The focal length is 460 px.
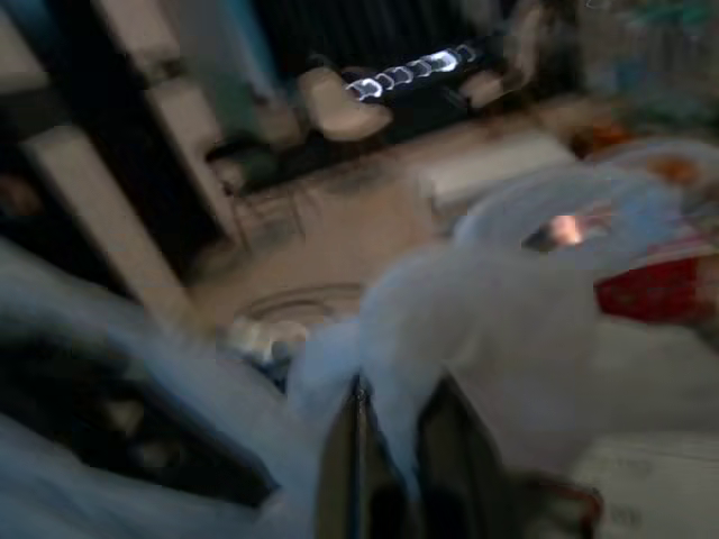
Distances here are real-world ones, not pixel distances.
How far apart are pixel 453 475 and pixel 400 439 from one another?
11mm

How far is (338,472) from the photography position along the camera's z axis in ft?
0.230

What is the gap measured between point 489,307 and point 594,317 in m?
0.045

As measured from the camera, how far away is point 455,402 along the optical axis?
0.256 feet

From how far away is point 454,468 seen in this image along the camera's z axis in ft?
0.230

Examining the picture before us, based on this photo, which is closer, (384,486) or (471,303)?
(384,486)

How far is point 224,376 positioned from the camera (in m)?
0.136

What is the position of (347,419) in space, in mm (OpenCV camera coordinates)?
(-2, 26, 77)

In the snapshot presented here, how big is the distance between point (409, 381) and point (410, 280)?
0.027 meters

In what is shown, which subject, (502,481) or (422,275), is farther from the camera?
(422,275)

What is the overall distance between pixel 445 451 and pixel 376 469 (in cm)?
1.1

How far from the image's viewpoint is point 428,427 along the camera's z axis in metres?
0.076

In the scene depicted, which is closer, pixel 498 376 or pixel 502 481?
pixel 502 481

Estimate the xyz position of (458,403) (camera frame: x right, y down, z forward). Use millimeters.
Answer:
(17, 24, 78)

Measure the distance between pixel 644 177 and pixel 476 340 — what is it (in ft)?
0.258

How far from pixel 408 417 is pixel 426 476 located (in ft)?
0.033

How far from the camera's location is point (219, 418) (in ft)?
0.426

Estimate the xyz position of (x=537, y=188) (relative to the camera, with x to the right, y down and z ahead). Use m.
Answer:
(0.051, -0.022, 0.132)

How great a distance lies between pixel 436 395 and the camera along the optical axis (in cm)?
8.0

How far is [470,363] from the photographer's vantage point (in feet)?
0.327

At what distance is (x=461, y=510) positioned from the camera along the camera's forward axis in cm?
6.7
